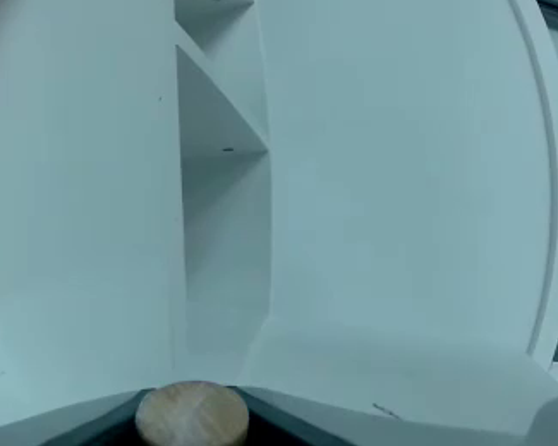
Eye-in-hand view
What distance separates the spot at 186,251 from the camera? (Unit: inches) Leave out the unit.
14.9
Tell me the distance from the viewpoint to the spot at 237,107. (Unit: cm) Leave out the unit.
21.8
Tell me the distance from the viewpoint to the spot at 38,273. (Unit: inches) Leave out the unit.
4.6
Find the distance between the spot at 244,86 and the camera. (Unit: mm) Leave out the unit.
368
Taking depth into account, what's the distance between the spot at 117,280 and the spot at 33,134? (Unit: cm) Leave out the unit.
11.8
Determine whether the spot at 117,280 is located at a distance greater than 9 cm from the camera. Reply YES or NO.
YES
